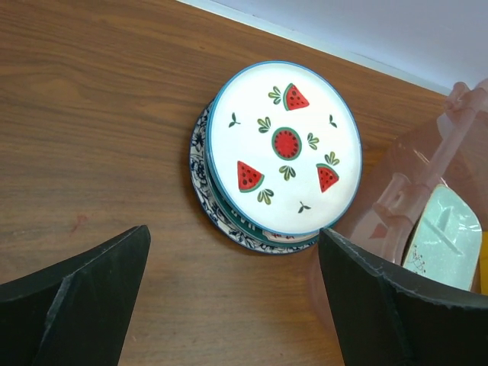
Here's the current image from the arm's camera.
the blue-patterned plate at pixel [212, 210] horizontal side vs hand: Left.
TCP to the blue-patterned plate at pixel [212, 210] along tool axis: 0.115 m.
